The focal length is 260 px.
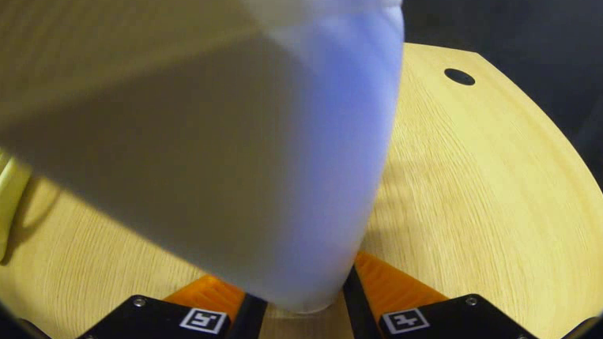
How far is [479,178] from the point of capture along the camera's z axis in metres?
0.20

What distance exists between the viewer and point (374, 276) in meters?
0.11

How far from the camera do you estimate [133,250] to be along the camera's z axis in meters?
0.16

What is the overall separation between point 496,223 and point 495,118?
179 mm

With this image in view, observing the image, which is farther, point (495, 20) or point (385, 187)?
point (495, 20)

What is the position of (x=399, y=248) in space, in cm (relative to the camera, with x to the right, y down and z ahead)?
(7.1, 6.7, 16.7)

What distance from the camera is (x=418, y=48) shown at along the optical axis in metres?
0.38

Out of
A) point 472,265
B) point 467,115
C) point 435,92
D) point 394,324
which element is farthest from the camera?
point 435,92

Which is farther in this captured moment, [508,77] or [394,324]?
[508,77]

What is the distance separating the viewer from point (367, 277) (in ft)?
0.36

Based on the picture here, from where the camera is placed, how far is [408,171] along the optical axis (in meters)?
0.21

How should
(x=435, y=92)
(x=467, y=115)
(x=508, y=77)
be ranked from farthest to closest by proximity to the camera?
(x=508, y=77) → (x=435, y=92) → (x=467, y=115)

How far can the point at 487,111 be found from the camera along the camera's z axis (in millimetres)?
267

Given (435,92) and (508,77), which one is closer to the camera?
(435,92)

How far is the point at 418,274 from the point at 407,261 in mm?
14

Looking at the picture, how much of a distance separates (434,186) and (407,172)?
2.9 centimetres

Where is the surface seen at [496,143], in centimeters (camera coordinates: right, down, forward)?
(23.0, -2.7, 23.1)

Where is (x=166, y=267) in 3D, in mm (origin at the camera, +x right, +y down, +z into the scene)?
(-100, 87, 157)

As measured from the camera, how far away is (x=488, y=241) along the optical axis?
16.1 centimetres

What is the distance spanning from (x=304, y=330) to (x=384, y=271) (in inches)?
2.94

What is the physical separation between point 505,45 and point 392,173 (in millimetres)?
493

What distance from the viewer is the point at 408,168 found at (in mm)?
213

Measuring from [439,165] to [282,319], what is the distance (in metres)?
0.20
